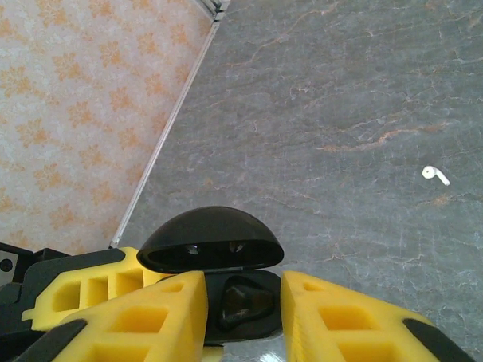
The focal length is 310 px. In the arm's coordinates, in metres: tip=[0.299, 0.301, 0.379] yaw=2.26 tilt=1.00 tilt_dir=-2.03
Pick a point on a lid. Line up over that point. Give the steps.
Lid: at (209, 238)
Where the gripper would land: (252, 286)
Offset right in the picture ≈ -0.005 m
Offset up in the picture ≈ 0.012 m
Picture right, in the arm's axes = (cos(yaw), sin(yaw)) = (cos(2.26), sin(2.26)) = (-0.636, 0.772)
Picture up, in the arm's axes = (-sin(yaw), cos(yaw)) = (-0.772, -0.636)
Move = offset right · picture right + offset up · picture up = -0.005 · (-0.636, 0.772) + 0.012 · (-0.772, -0.636) = (-0.006, -0.011) m
Target = tip + move = (0.299, 0.301) + (-0.006, -0.011) = (0.293, 0.290) m
Length of the move = √((-0.006)² + (-0.011)²) = 0.013 m
Already lined up (within 0.02 m)? 0.013 < 0.02, so yes
